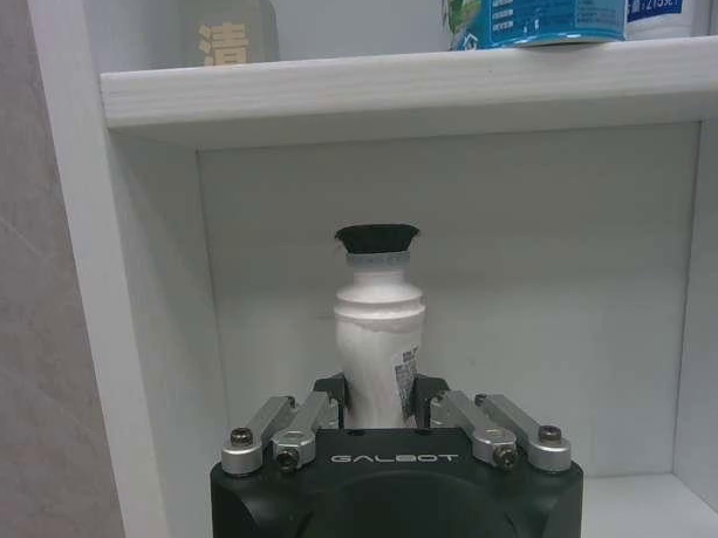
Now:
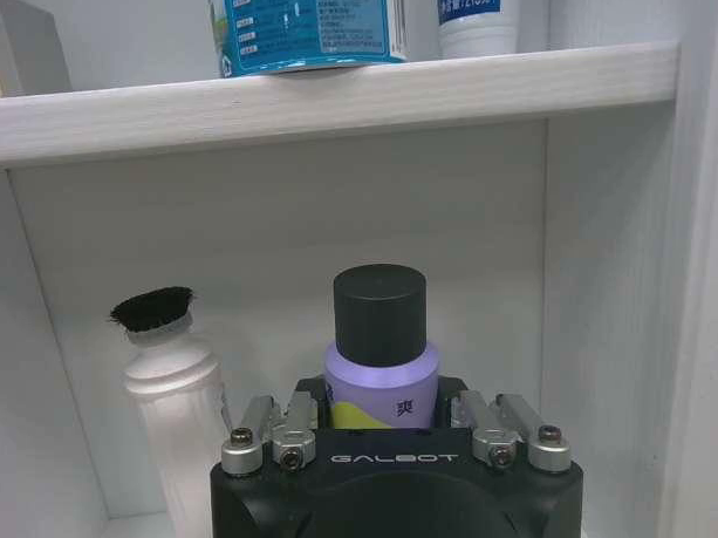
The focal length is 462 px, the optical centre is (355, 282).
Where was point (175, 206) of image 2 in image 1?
[338, 193]
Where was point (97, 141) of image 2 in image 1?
[362, 101]
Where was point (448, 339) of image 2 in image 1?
[585, 336]
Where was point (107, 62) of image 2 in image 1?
[297, 58]
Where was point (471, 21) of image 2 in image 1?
[654, 22]
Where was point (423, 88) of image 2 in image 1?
[658, 63]
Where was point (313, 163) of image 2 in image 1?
[471, 157]
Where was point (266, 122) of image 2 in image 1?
[513, 90]
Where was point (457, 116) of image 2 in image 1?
[685, 91]
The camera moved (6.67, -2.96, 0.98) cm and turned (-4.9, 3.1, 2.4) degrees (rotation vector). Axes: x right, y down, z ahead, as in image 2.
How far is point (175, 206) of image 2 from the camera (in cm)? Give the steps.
Match in image 1: (338, 193)
Lens distortion: small
Without the rotation = (338, 193) rotated by (4.9, -3.1, -2.4) degrees = (308, 152)
Parallax in x = 308 - 175 = 133 px
Pixels from centre = 308 - 355 = -47 px
Depth = (focal length * move right - pixels from centre * move ahead) / parallax = (462 * 6.67 - (-47) * 0.98) / 133 = (3081.54 - (-46.06)) / 133 = 3127.6 / 133 = 23.5 cm
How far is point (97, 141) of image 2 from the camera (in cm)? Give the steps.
Match in image 1: (362, 101)
Lens distortion: small
Without the rotation = (362, 101) rotated by (4.9, -3.1, -2.4) degrees = (328, 54)
Parallax in x = 328 - 97 = 231 px
Pixels from centre = 328 - 355 = -27 px
Depth = (focal length * move right - pixels from centre * move ahead) / parallax = (462 * 6.67 - (-27) * 0.98) / 231 = (3081.54 - (-26.46)) / 231 = 3108 / 231 = 13.5 cm
